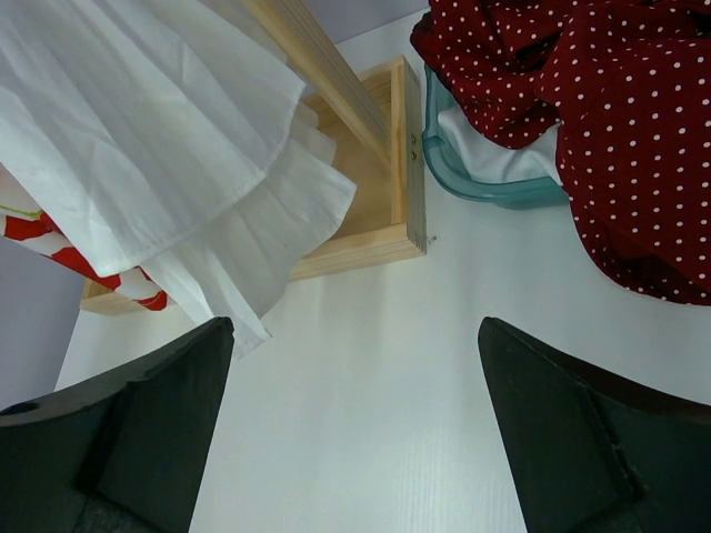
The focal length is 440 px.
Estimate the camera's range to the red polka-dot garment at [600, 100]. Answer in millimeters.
265
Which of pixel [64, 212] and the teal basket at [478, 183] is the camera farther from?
teal basket at [478, 183]
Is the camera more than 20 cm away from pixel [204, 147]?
Yes
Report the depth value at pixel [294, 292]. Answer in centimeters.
53.9
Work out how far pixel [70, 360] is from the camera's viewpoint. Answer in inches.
29.4
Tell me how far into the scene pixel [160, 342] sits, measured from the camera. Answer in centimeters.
63.9
